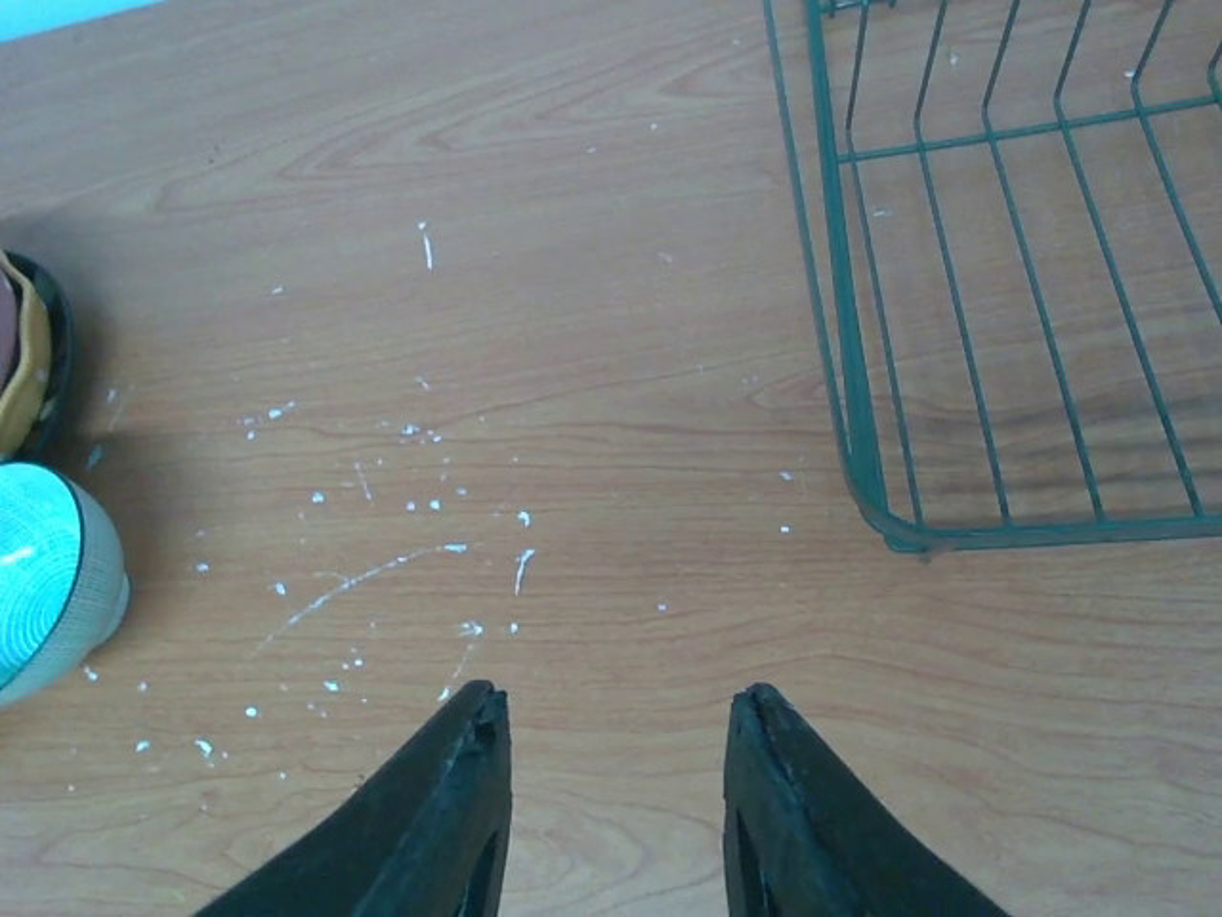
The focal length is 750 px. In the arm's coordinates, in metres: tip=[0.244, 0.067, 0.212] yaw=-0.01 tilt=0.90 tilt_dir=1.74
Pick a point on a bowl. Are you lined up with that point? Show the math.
Bowl: at (58, 562)
Where the gripper would land if lowered straight down: (744, 748)
Error right in the image ≈ -0.328 m
Error up in the image ≈ 0.086 m
Image right, in the arm's axes = (cos(yaw), sin(yaw)) = (cos(-0.01), sin(-0.01)) = (1.000, -0.010)
Image up, in the arm's axes = (-sin(yaw), cos(yaw)) = (0.010, 1.000)
Move = error right × image right + error up × image up = -0.328 × (1.000, -0.010) + 0.086 × (0.010, 1.000) = (-0.327, 0.089) m
Target = tip + move = (0.244, 0.067) + (-0.327, 0.089) = (-0.083, 0.156) m
Distance to move = √((-0.327)² + 0.089²) = 0.339 m
Lined up (within 0.02 m)? 0.339 ≥ 0.02, so no
